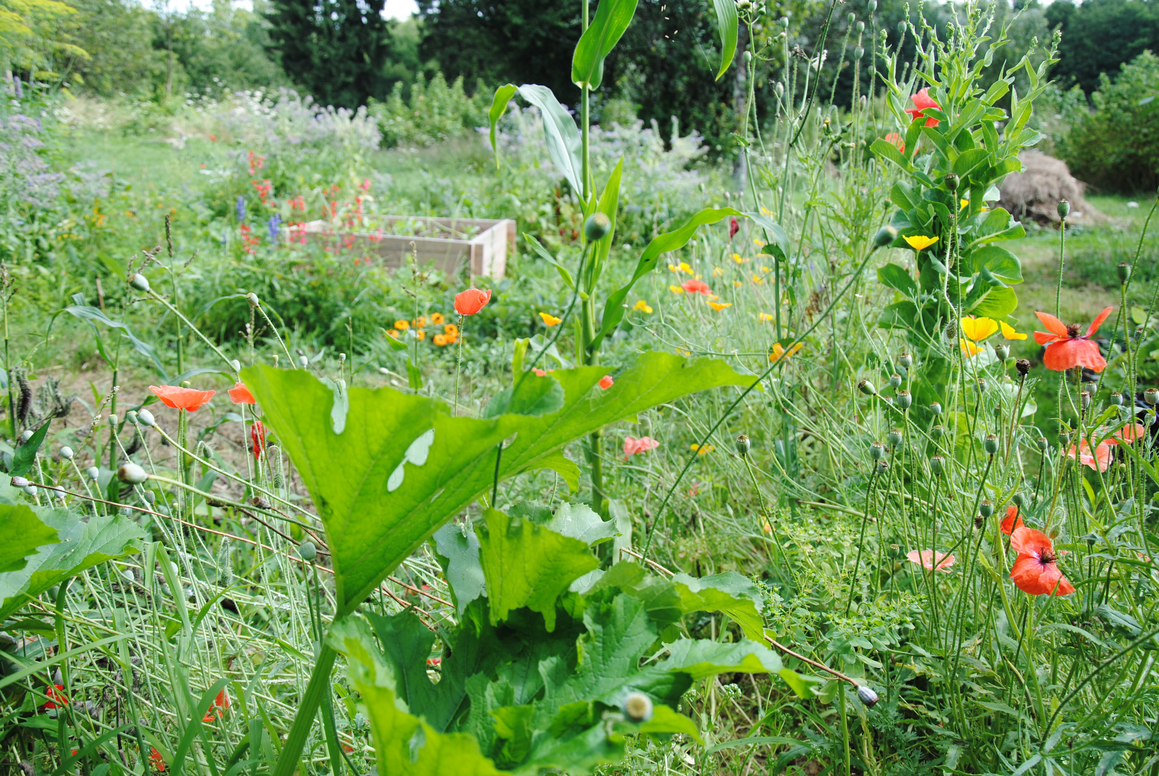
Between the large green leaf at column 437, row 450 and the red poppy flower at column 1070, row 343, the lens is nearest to the large green leaf.
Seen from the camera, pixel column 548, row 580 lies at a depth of 62.0 cm.
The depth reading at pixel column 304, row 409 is 57.0 cm.
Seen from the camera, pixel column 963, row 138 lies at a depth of 94.8 cm.
